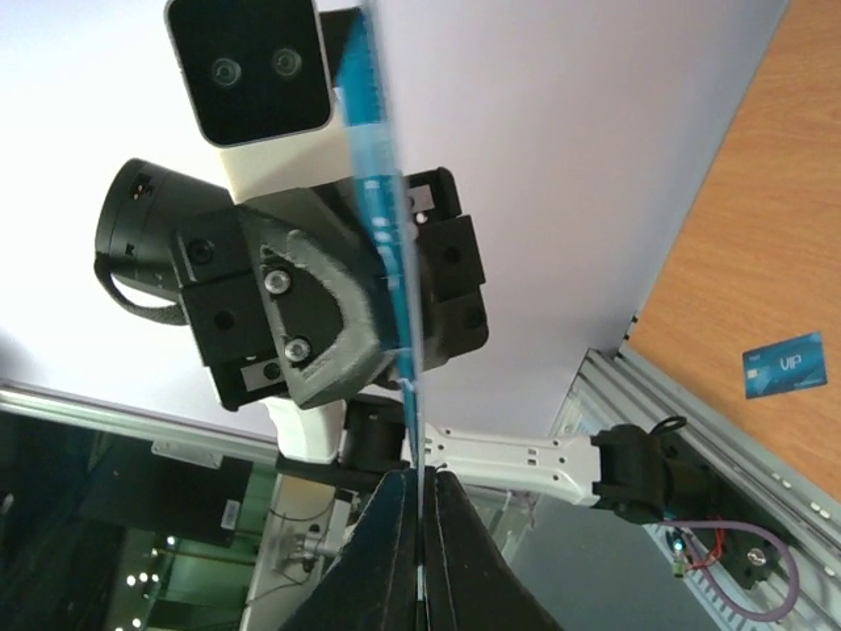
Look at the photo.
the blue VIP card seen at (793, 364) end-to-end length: 8 centimeters
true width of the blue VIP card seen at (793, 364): 5 centimeters
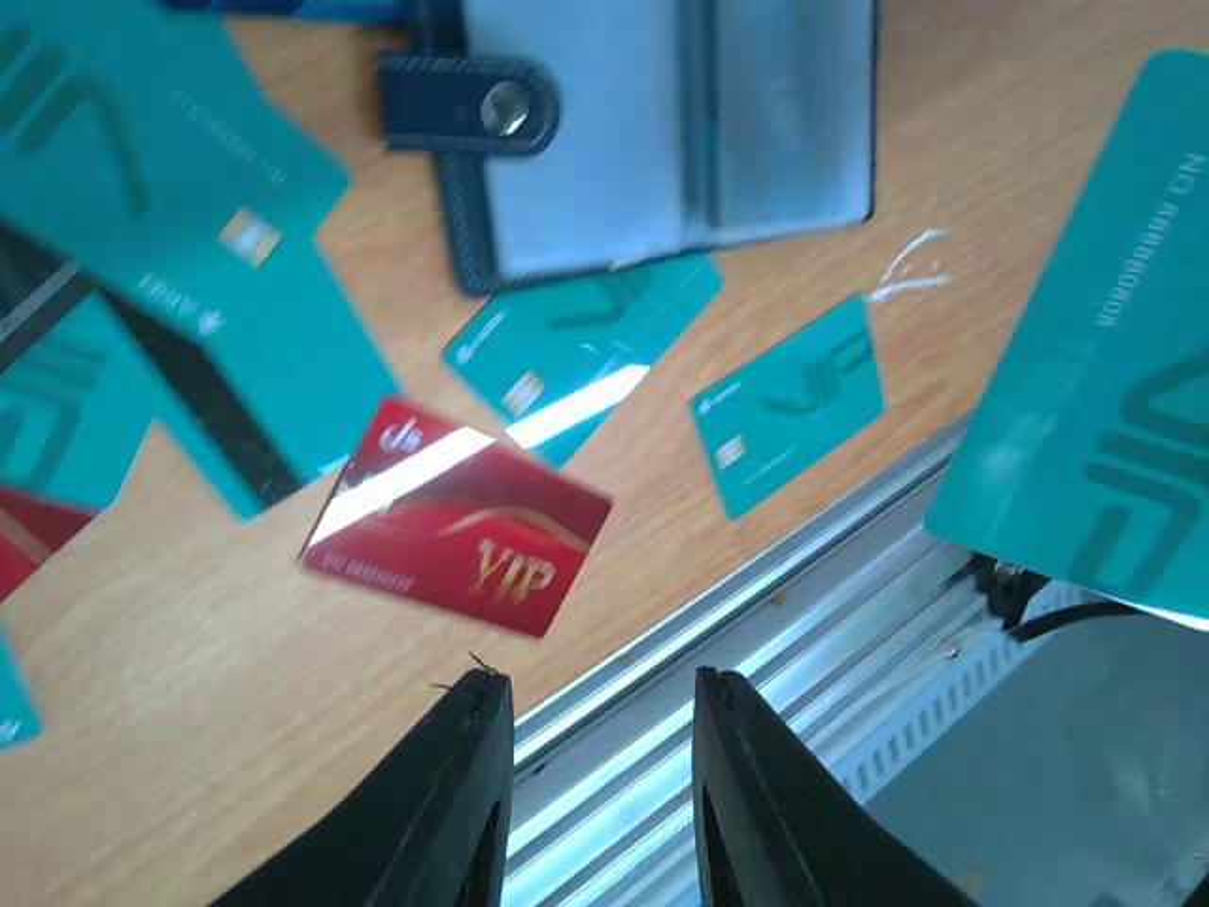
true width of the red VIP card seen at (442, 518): 5 centimeters
